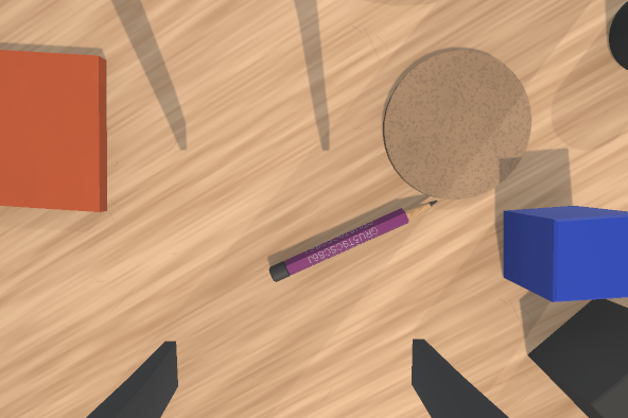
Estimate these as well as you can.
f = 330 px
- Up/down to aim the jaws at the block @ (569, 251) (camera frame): Up
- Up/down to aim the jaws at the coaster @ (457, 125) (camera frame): Up
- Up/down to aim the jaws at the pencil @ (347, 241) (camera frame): Up
